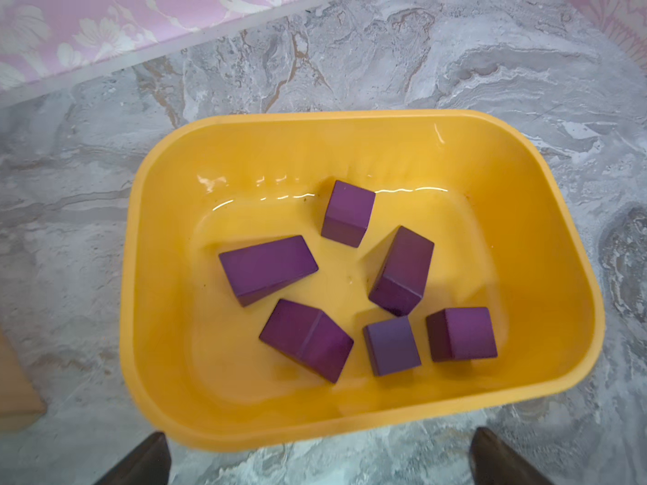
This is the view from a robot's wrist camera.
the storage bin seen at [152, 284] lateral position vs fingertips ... Left by 0.087 metres.
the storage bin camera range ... 0.159 metres.
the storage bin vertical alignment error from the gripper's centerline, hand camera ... Up by 0.010 metres.
